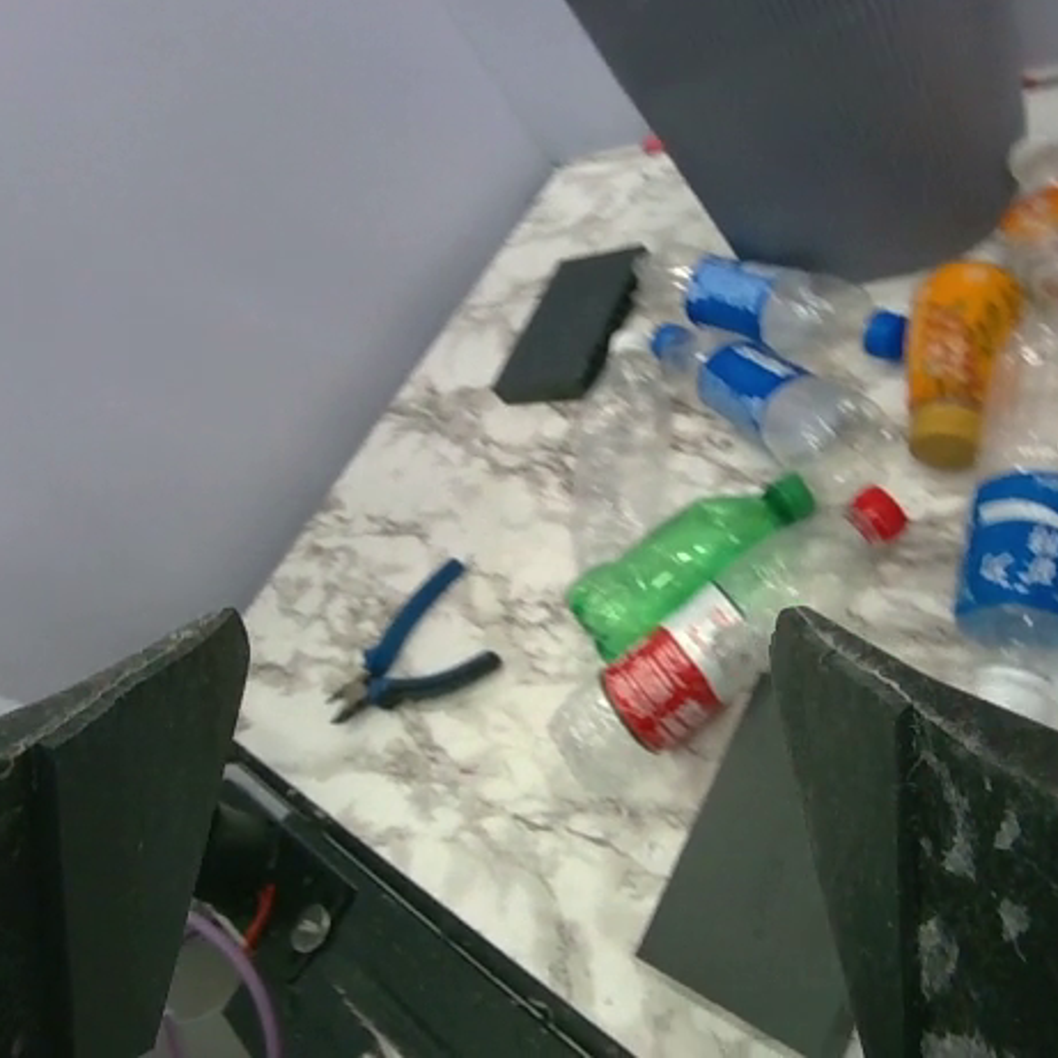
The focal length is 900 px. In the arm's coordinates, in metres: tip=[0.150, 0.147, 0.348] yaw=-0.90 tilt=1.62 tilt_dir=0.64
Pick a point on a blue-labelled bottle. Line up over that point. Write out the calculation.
Blue-labelled bottle: at (1045, 512)
Spot straight below the gripper: (986, 1050)
Error right in the image ≈ 0.103 m
Error up in the image ≈ 0.191 m
Image right, in the arm's axes = (cos(yaw), sin(yaw)) = (cos(-0.90), sin(-0.90)) = (0.622, -0.783)
Image up, in the arm's axes = (-sin(yaw), cos(yaw)) = (0.783, 0.622)
Move = error right · image right + error up · image up = 0.103 · (0.622, -0.783) + 0.191 · (0.783, 0.622) = (0.214, 0.038) m
Target = tip + move = (0.150, 0.147) + (0.214, 0.038) = (0.364, 0.185) m
Distance to move = √(0.214² + 0.038²) = 0.217 m
Lined up before the move (within 0.02 m)? 0.217 ≥ 0.02, so no
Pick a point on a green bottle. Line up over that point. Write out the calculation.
Green bottle: at (620, 597)
Spot straight below the gripper: (986, 1050)
Error right in the image ≈ -0.115 m
Error up in the image ≈ 0.235 m
Image right, in the arm's axes = (cos(yaw), sin(yaw)) = (cos(-0.90), sin(-0.90)) = (0.622, -0.783)
Image up, in the arm's axes = (-sin(yaw), cos(yaw)) = (0.783, 0.622)
Move = error right · image right + error up · image up = -0.115 · (0.622, -0.783) + 0.235 · (0.783, 0.622) = (0.112, 0.236) m
Target = tip + move = (0.150, 0.147) + (0.112, 0.236) = (0.262, 0.383) m
Distance to move = √(0.112² + 0.236²) = 0.261 m
Lined up before the move (within 0.02 m)? 0.261 ≥ 0.02, so no
